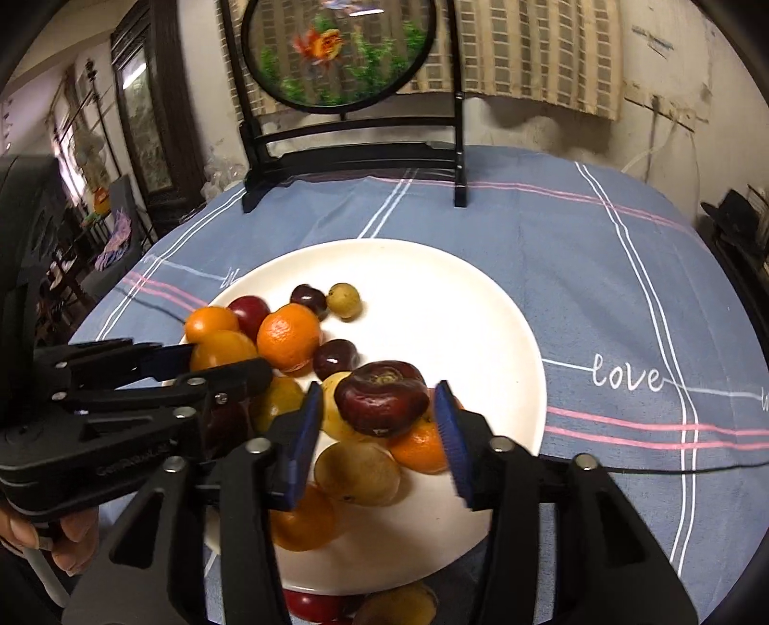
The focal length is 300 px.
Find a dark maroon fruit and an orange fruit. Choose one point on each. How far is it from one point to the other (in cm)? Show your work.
Dark maroon fruit: pixel (337, 355), depth ≈ 17.8 cm
Orange fruit: pixel (289, 332), depth ≈ 17.8 cm
Offset across the image ≈ 3.3 cm
Depth offset = 17.8 - 17.8 = 0.0 cm
Straight-line distance = √(offset across the image² + depth offset²) = √(3.3² + 0.0²) = 3.3 cm
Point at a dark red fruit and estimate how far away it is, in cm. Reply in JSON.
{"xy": [252, 309], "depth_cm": 20.1}
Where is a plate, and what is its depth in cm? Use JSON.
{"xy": [436, 313], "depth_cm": 21.6}
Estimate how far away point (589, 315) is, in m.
0.201
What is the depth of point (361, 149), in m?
0.404
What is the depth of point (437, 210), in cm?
35.4
